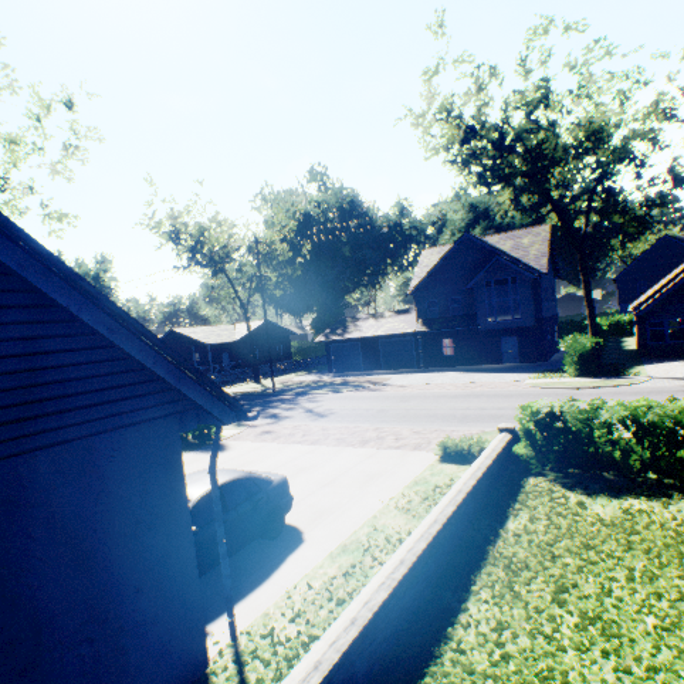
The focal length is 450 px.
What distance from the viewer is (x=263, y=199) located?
211 feet

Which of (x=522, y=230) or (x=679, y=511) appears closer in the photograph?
(x=679, y=511)

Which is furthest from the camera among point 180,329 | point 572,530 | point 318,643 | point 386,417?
point 180,329

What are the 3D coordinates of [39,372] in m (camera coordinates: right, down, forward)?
(-3.09, 0.31, 4.33)

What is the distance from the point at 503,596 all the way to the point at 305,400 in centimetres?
2303

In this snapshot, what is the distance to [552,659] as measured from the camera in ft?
18.7

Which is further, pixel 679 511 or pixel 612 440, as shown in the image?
pixel 612 440

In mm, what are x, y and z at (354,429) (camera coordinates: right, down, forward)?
(447, 3782, 19501)

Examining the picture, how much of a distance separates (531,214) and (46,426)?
2907 inches

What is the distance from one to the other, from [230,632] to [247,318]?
4031cm

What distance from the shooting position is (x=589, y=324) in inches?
1113

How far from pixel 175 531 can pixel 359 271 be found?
7122 cm

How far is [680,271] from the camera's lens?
32.8 meters

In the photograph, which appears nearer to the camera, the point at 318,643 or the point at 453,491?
the point at 318,643

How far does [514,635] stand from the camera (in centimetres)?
618

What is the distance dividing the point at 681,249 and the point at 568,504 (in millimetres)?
61290

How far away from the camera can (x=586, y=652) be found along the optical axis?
5.81 metres

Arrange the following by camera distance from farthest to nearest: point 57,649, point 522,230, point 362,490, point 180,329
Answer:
point 180,329
point 522,230
point 362,490
point 57,649

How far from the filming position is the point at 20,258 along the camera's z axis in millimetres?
3924

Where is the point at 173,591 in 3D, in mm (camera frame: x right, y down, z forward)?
(-2155, 3187, 5487)

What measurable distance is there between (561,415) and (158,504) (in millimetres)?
10932

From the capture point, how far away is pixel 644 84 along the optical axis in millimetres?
30183

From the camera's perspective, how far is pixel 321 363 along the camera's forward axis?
59216 millimetres
